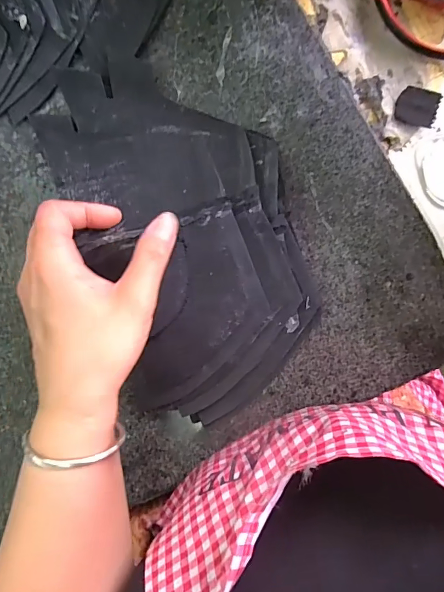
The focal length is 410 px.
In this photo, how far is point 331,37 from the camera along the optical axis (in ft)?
1.063

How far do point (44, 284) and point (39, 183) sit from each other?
0.144 metres

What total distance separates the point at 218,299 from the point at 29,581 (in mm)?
199

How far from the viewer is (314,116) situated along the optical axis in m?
0.311

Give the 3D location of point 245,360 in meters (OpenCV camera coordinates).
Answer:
(0.017, 0.049, 0.307)

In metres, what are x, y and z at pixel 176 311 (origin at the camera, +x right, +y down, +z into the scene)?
(-0.032, 0.011, 0.289)

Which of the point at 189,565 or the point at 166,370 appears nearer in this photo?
the point at 189,565

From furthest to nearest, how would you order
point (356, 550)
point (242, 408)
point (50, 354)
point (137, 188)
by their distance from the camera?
point (242, 408)
point (137, 188)
point (50, 354)
point (356, 550)

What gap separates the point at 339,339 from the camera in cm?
31.8

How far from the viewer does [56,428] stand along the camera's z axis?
0.229 metres

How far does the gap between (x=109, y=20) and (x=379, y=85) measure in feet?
0.709

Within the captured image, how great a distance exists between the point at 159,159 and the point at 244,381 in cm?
17.8

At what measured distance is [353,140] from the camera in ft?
1.018

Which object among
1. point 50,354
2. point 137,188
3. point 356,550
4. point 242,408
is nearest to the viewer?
point 356,550

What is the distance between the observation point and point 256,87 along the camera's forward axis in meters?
0.316

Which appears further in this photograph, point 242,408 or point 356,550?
point 242,408

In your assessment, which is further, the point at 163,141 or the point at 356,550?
the point at 163,141

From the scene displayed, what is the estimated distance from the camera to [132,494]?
341 millimetres

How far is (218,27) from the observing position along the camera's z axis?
0.316 meters

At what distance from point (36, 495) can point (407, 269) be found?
0.954 feet

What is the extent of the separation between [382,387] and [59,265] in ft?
0.815

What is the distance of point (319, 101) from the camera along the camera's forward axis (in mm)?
310

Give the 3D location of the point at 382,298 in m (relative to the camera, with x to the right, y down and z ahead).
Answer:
(0.123, 0.002, 0.314)
